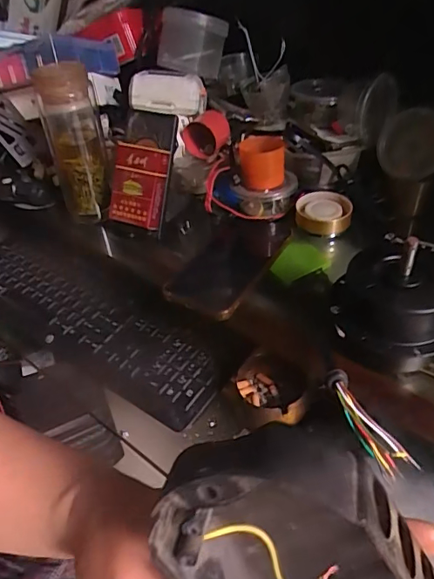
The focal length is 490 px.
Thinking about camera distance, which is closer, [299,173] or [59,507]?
[59,507]

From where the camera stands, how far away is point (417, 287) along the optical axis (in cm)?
38.8

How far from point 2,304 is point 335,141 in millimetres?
502

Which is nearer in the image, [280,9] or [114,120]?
[114,120]

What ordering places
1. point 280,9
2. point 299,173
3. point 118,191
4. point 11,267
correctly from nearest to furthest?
point 118,191
point 299,173
point 11,267
point 280,9

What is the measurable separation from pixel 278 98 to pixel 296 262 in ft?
0.742

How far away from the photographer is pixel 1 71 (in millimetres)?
594

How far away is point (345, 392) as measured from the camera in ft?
1.214

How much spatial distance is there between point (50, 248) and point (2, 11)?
0.425 metres

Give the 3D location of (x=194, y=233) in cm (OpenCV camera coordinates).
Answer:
(-2.7, -6.8, 58.7)

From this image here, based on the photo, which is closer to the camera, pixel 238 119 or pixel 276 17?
pixel 238 119

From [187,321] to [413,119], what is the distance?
1.153 feet

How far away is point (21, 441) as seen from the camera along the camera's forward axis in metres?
0.321

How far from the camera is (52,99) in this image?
1.703 feet

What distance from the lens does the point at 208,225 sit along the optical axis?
590mm

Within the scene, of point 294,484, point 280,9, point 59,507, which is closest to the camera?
point 294,484

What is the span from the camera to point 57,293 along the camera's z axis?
0.680 metres

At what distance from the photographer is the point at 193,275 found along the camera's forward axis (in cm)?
56.6

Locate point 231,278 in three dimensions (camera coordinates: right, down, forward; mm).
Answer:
(17, -13, 576)

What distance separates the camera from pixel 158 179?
54.8cm

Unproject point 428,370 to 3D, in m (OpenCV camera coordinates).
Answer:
(0.180, 0.069, 0.416)

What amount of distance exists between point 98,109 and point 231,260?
269 millimetres

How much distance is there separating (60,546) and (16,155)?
1.660 feet
